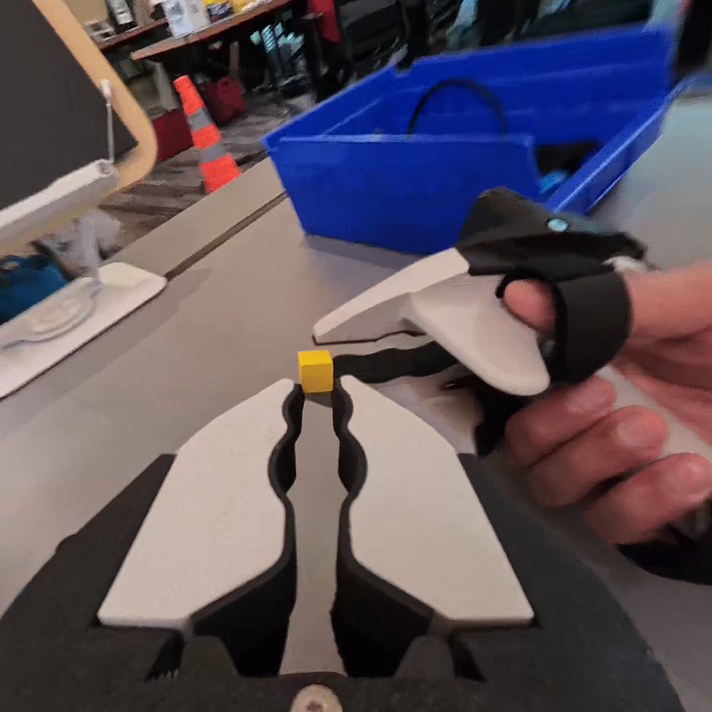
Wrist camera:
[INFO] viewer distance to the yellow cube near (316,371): 13 cm
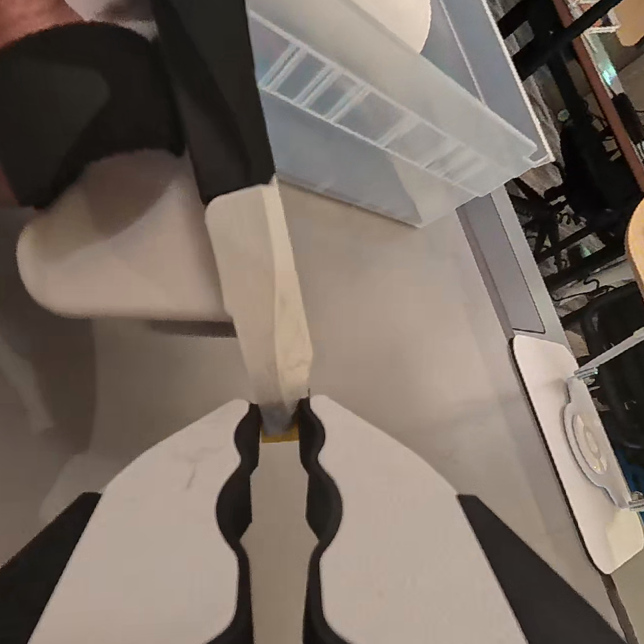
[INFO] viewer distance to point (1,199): 15 cm
